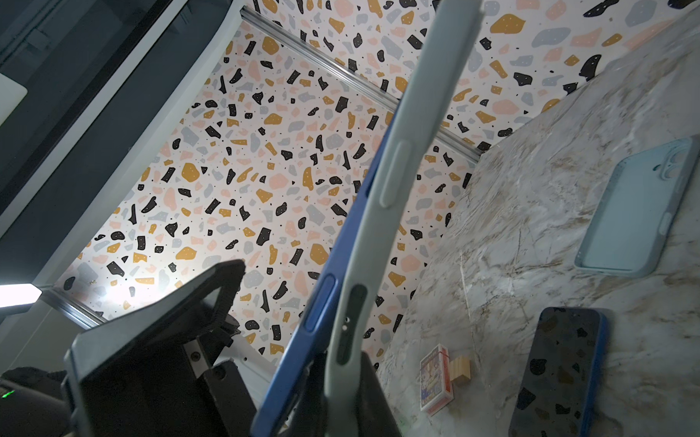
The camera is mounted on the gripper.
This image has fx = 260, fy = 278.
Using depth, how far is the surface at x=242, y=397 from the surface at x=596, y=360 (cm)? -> 30.5 cm.
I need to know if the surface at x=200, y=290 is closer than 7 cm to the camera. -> No.
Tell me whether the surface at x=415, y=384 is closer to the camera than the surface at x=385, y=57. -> Yes.
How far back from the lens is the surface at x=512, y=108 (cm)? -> 68.8 cm.
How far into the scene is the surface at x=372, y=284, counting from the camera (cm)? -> 6.4 cm.
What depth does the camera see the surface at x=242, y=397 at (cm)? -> 14.5 cm.
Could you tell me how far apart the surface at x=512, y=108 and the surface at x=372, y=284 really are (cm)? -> 80.0 cm.
